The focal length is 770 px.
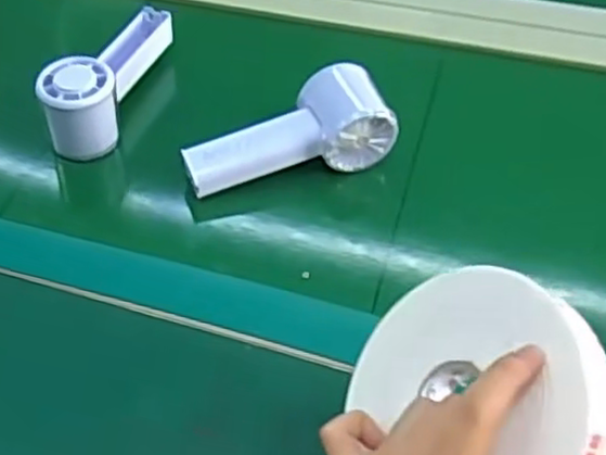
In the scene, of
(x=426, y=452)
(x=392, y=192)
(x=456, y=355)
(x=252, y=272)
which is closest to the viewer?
(x=426, y=452)

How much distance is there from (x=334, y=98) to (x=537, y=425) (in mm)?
289

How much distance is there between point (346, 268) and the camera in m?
0.53

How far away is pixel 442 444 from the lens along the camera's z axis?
1.109 feet

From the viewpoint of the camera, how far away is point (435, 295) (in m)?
0.41

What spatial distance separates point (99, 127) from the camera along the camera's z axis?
0.58 metres

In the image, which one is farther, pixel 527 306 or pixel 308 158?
pixel 308 158

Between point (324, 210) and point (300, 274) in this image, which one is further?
point (324, 210)

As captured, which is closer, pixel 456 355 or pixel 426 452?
pixel 426 452

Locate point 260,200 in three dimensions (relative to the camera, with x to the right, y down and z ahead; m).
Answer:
(-0.032, -0.020, 0.577)

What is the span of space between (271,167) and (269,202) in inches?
1.17

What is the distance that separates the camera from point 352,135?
55.8 centimetres

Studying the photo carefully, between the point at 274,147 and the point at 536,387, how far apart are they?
275 millimetres

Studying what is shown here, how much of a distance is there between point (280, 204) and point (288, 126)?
0.191 ft

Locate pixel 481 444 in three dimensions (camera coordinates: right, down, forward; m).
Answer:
(0.072, 0.089, 0.327)

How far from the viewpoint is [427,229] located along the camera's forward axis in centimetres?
104.8

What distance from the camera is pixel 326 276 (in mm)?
523

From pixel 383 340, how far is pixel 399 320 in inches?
0.60

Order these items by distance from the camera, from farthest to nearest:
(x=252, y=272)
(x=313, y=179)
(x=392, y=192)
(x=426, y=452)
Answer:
1. (x=392, y=192)
2. (x=313, y=179)
3. (x=252, y=272)
4. (x=426, y=452)

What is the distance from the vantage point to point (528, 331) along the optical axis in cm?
36.3

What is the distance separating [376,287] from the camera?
1.710 ft

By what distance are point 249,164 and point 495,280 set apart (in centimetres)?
22.8

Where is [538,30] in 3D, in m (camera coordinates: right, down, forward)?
(0.215, -0.182, 0.773)
